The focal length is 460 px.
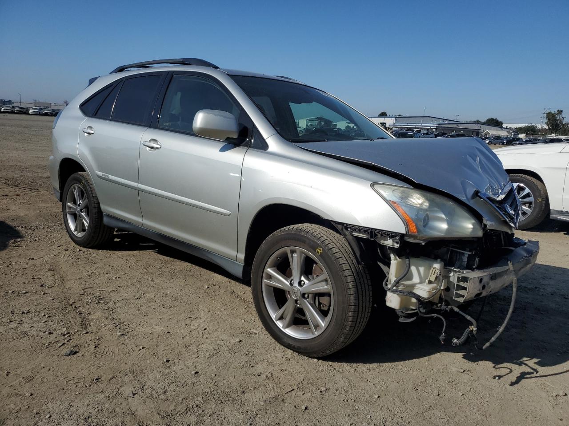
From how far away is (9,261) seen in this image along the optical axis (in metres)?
4.29

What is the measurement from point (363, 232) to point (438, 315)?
2.08ft

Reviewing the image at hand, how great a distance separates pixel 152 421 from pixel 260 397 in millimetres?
558

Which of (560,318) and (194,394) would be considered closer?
(194,394)

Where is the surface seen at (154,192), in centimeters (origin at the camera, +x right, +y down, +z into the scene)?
(-105, -17, 372)

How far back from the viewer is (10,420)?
2.14m

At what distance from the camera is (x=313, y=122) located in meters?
3.64

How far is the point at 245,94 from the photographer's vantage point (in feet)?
11.1

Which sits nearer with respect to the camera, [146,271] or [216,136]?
[216,136]

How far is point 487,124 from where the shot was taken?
70.2 meters

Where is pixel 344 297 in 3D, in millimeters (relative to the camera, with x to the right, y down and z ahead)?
(333, 469, 2572)

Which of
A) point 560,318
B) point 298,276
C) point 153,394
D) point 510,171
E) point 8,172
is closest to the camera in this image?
point 153,394

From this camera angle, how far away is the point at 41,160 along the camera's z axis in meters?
11.3

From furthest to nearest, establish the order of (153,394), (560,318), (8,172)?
(8,172) > (560,318) > (153,394)

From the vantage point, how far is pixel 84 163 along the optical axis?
444cm

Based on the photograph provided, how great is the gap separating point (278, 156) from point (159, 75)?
173 centimetres

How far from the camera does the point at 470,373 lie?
2.79m

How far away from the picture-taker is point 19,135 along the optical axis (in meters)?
20.4

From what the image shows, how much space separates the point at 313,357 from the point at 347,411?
52 centimetres

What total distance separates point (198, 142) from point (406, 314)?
75.2 inches

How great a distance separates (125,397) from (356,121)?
2.87m

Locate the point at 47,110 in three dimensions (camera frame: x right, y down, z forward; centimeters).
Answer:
(-3641, -1573, 7088)

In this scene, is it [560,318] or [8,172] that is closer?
[560,318]
